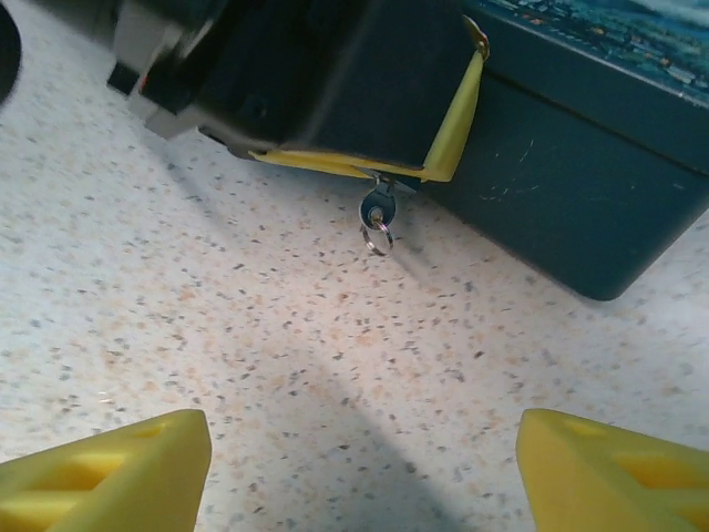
Determine how far the end effector tips are from the box seen at (575, 188).
103 millimeters.
As viewed from the wrist camera, by how much is the thin grey key seen at (378, 208) above or below the gripper's line?
Up by 25 millimeters.
How much more forward travel do the fingers need to be level with the thin grey key seen at (378, 208)?
76 millimeters.
The thin grey key seen at (378, 208), left or right of the fingertips, and how much?
Right by 6 millimeters.
